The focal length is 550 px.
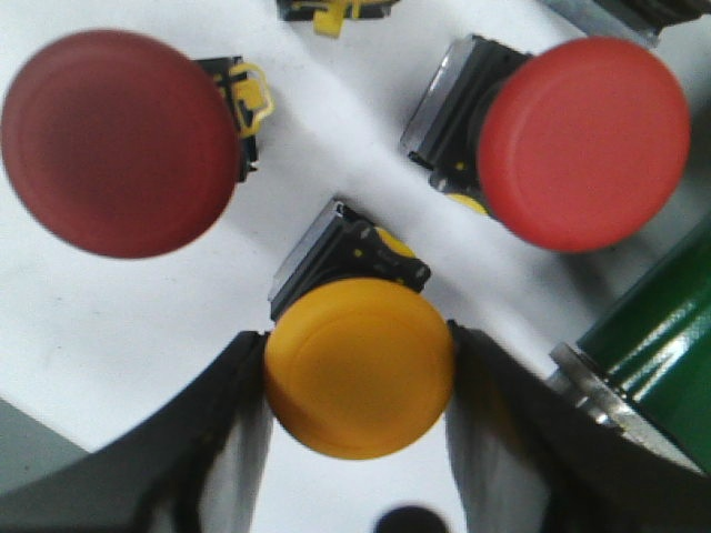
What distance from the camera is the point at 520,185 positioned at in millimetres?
98

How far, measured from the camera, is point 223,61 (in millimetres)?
126

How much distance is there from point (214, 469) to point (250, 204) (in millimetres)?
105

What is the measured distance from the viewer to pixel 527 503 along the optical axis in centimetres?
7.6

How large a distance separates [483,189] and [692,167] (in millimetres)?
122

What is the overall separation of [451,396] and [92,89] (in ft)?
0.289

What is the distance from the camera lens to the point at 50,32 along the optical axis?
0.150 m

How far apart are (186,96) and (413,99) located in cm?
9.3

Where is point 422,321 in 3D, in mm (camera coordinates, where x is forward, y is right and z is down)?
(110, 13, 15)

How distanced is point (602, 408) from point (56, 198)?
11.7 cm

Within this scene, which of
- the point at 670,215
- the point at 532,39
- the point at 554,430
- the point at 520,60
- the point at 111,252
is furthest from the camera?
the point at 670,215

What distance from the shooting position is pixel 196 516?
67 millimetres

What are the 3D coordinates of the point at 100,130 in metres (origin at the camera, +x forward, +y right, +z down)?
(0.090, -0.042, -0.018)

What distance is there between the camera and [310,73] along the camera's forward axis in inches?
6.36

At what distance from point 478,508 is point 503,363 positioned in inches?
1.03

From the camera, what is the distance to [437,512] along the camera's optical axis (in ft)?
0.714

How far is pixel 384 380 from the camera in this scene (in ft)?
0.357

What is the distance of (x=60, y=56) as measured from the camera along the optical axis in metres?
0.087

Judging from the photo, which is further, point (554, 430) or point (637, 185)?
point (637, 185)

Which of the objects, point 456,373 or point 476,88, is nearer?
point 456,373

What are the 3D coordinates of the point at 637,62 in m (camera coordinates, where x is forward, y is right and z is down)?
(0.094, 0.048, -0.031)

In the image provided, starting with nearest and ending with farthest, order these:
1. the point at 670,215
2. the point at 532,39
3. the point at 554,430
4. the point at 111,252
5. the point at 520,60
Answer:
the point at 554,430, the point at 111,252, the point at 520,60, the point at 532,39, the point at 670,215
